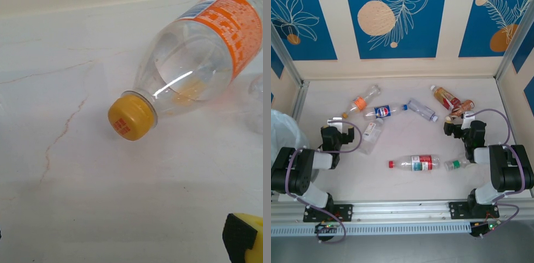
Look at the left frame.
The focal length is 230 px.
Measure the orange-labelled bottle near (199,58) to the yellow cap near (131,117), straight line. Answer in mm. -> 65 mm
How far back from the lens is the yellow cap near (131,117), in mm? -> 147 mm
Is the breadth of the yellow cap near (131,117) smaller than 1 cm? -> no
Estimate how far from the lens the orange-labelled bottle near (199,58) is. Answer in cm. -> 16 cm
